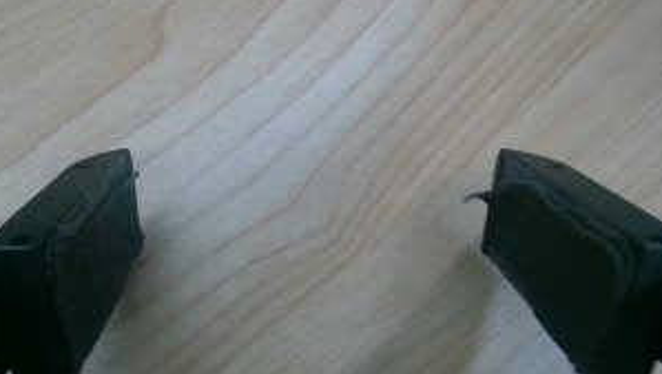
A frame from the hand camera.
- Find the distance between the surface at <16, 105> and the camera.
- 11.0 centimeters.
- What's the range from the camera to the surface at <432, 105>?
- 12.7 centimeters.
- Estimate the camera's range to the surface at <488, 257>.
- 11.1 centimeters.
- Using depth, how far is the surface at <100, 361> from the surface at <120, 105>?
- 6.0 centimeters.
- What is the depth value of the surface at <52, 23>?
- 12.2 centimeters.
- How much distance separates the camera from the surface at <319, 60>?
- 12.8 centimeters.
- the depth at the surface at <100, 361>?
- 9.0 centimeters.
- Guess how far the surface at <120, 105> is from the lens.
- 11.4 centimeters.
